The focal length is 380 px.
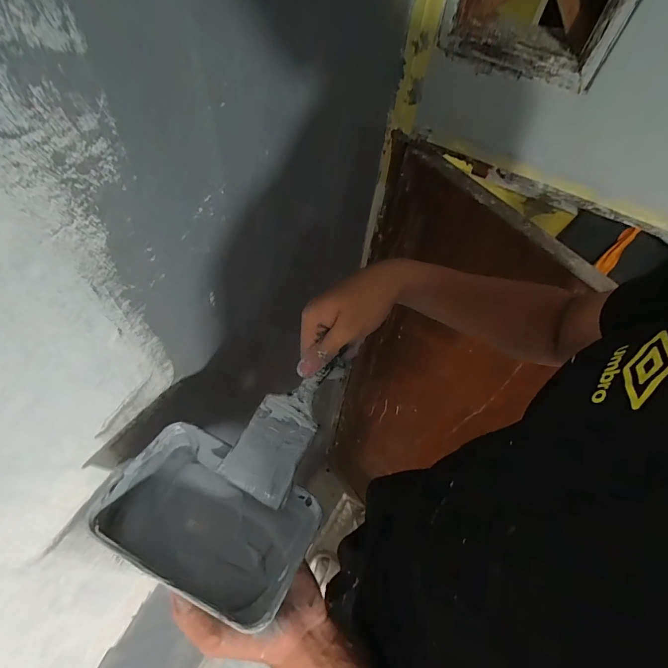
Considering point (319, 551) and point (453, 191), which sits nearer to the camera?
point (453, 191)

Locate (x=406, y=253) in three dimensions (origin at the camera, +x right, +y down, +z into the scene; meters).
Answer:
(0.147, -0.165, 0.781)

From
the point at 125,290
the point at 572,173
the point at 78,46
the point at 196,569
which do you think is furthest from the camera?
the point at 572,173

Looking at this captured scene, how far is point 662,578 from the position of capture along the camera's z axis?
343 millimetres

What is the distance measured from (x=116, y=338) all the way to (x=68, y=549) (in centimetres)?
23.8

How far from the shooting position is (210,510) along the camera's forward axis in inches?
14.25

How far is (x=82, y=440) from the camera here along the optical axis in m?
0.334

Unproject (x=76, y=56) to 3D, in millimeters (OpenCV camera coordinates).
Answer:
(-130, -140, 193)

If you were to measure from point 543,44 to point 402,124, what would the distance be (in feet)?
0.685

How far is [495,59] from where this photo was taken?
50.4 centimetres

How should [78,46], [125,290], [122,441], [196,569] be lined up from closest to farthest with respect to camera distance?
1. [78,46]
2. [125,290]
3. [196,569]
4. [122,441]

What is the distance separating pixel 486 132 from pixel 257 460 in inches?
22.11

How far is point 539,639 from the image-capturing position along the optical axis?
347 mm

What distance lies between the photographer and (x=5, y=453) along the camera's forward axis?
0.269 m

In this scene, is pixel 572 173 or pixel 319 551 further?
pixel 319 551

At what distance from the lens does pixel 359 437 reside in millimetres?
1617

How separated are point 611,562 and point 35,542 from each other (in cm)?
52.7

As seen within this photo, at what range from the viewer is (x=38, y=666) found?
447 mm

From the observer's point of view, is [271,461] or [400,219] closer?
[271,461]

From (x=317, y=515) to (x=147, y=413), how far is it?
0.203 m

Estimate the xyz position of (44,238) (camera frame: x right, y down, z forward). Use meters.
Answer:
(-0.168, -0.055, 0.222)

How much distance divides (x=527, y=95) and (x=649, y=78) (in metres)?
0.140

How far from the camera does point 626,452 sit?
0.379m
